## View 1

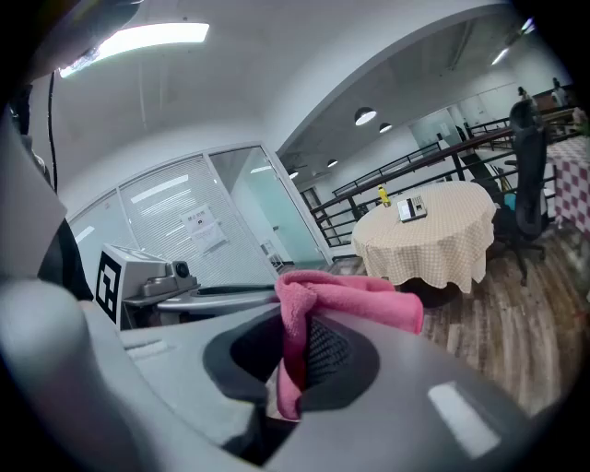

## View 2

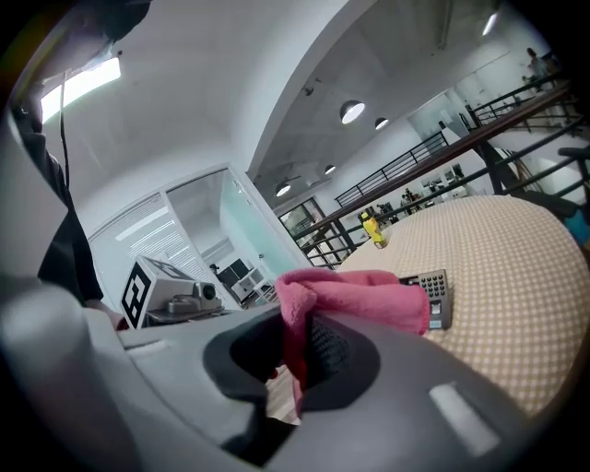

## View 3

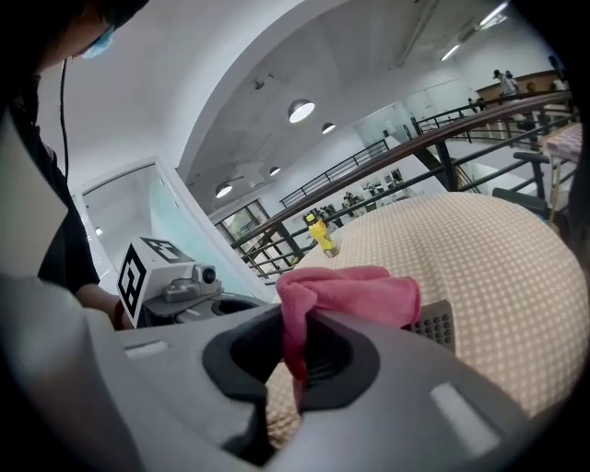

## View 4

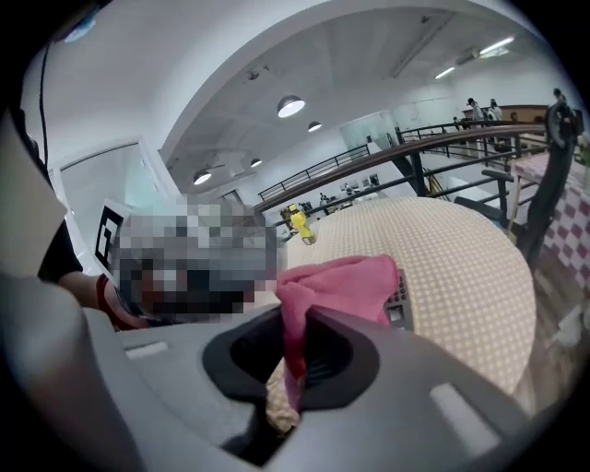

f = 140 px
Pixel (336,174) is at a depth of 0.813m.
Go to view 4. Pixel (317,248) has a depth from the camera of 0.543m.
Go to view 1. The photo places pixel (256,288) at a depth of 0.123m.
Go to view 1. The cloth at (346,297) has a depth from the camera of 0.096m.
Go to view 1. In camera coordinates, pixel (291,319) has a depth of 0.083m.
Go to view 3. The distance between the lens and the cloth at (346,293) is 0.098m.
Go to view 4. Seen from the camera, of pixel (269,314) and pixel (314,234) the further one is pixel (314,234).
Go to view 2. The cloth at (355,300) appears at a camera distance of 0.095m.
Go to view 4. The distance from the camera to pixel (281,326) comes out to 0.084m.
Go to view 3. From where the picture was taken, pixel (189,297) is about 0.110m away.
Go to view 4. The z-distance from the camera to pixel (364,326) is 0.065m.
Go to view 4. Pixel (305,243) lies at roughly 0.614m from the camera.
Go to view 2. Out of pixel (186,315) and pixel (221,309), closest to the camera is pixel (186,315).
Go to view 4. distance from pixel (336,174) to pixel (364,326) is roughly 0.887m
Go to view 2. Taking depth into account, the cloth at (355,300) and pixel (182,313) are 0.157m apart.
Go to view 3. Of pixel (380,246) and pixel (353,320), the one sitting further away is pixel (380,246).
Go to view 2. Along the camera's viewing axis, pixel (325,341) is 0.069m out.
